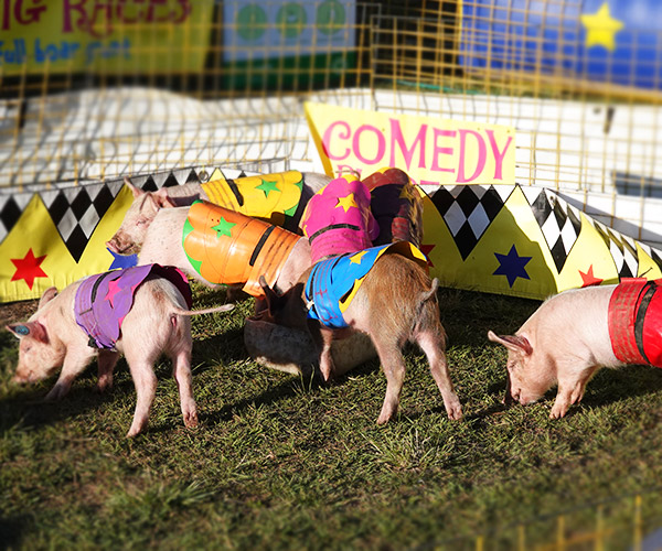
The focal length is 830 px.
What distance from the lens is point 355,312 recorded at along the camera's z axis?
485 centimetres

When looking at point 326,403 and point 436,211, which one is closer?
point 326,403

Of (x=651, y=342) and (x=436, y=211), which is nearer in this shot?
(x=651, y=342)

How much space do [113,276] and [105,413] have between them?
2.49 ft

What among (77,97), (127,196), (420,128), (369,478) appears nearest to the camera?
(77,97)

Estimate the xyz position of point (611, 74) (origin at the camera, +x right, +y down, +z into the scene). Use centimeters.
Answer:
(168, -121, 496)

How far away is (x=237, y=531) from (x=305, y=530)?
27 cm

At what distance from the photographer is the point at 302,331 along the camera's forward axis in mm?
5387

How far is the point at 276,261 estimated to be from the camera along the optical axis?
217 inches

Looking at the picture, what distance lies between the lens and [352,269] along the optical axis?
4.79m

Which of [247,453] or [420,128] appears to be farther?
[420,128]

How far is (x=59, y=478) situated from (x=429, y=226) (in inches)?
160

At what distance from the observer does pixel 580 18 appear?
626 centimetres

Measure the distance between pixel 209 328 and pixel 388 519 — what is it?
9.47ft

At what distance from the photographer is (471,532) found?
2.71m

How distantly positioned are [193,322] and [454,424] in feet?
6.90

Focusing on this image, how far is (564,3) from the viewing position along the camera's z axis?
24.0 ft

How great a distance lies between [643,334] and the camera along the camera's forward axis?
4.58 metres

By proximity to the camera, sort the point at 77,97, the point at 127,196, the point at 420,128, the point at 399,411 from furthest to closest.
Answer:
the point at 420,128, the point at 127,196, the point at 399,411, the point at 77,97

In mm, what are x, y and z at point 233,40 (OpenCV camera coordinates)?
(-408, -984, 3459)

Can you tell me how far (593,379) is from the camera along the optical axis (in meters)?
5.48

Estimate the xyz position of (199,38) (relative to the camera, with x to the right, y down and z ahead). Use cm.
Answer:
(-47, -85, 295)

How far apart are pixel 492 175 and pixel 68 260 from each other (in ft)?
11.9
